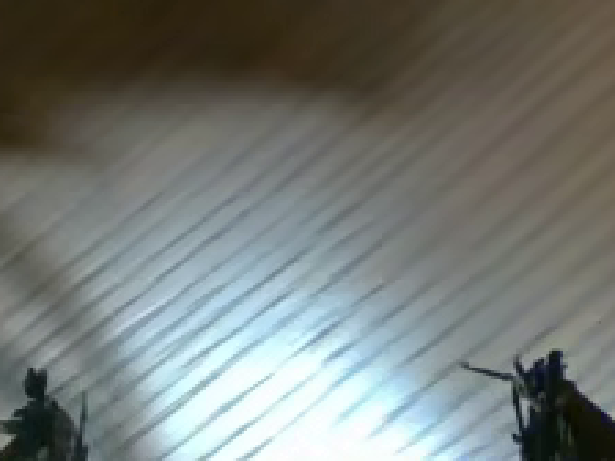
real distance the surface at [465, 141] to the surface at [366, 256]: 1in
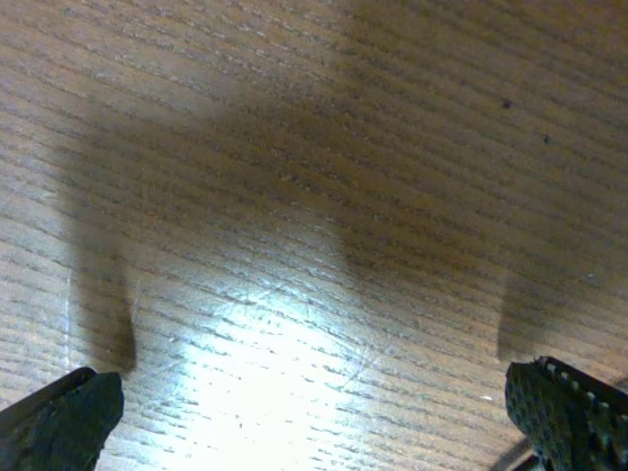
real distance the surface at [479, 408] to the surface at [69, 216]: 4in
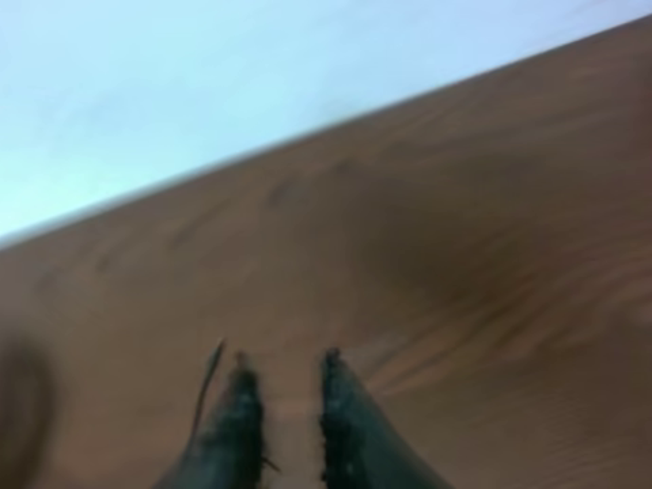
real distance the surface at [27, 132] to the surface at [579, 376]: 24in
